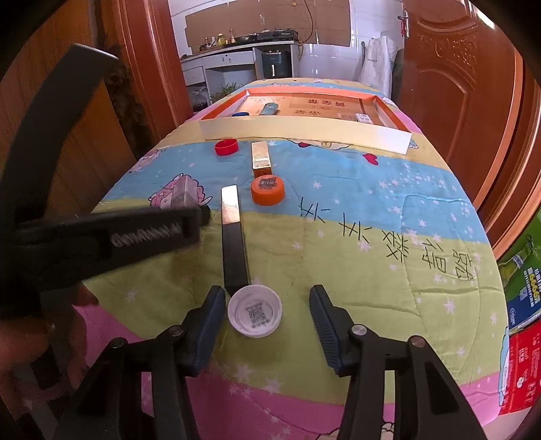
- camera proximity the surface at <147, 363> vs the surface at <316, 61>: the surface at <147, 363>
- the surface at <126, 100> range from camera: 244 mm
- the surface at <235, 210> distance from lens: 159 mm
